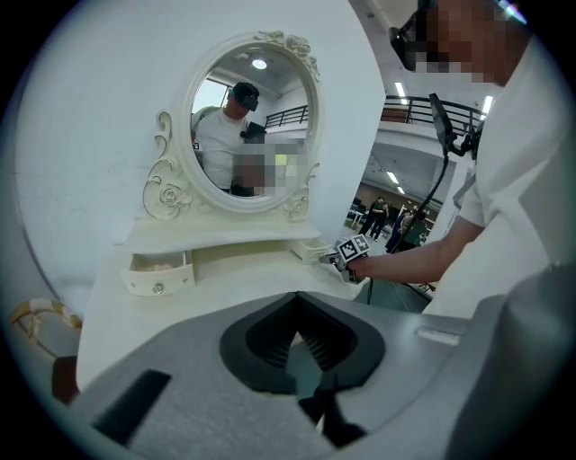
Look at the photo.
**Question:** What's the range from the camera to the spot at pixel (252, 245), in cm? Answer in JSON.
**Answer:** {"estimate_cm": 58.8}

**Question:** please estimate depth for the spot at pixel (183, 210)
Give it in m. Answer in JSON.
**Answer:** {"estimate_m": 0.365}

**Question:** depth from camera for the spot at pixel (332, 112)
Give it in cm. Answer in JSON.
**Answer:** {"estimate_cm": 56.5}

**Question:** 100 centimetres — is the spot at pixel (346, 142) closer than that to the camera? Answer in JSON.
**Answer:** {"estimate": true}

